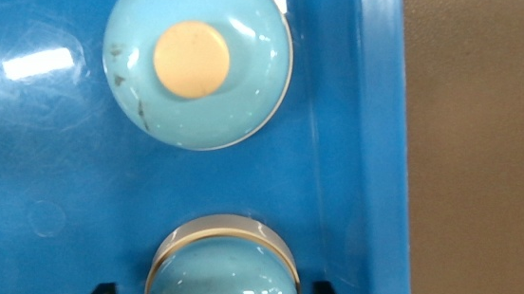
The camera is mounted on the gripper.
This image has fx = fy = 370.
Prompt: Which is the more distant of the cream button located at 191,51 and the blue tray located at 58,199?
A: the blue tray
B: the cream button
Response: A

Prompt: I'd like to know the width of the cream button located at 191,51.
A: 1.9 centimeters
B: 4.2 centimeters
Response: A

Prompt: So how far is the blue tray located at 58,199 from the cream button located at 191,51?
A: 18.3 centimeters
B: 35.8 centimeters
C: 9.4 centimeters
D: 4.8 centimeters
Response: C

